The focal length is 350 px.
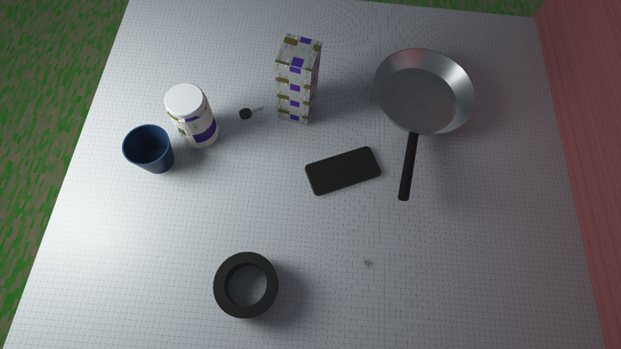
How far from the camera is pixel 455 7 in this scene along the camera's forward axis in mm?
2187

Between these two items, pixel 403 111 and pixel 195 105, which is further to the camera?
pixel 403 111

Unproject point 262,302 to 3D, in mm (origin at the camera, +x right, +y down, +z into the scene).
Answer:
(-85, 227, 627)

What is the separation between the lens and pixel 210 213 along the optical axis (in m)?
0.732

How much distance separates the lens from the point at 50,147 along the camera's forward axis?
1708 millimetres

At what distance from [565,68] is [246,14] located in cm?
80.1

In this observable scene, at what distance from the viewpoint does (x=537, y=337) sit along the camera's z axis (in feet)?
2.210

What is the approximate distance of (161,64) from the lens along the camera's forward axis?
86.3 cm

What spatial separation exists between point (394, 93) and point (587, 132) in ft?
1.373

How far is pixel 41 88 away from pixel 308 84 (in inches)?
71.61

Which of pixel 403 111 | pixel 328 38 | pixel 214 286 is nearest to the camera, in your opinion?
pixel 214 286

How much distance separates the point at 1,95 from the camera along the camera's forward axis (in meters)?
1.800

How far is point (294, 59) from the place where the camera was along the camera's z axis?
64.7cm

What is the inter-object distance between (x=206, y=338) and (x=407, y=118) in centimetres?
62.8

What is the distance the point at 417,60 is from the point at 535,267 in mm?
534

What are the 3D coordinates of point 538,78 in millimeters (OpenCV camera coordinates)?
(582, -245, 905)

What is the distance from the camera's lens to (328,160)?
780 mm

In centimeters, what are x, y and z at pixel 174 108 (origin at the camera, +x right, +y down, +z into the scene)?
(-25.4, -12.4, 66.2)

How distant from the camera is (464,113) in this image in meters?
0.821

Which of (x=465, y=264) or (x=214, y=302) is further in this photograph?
(x=465, y=264)

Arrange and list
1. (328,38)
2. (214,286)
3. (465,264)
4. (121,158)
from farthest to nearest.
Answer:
(328,38) → (121,158) → (465,264) → (214,286)

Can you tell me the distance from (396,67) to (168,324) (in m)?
0.754
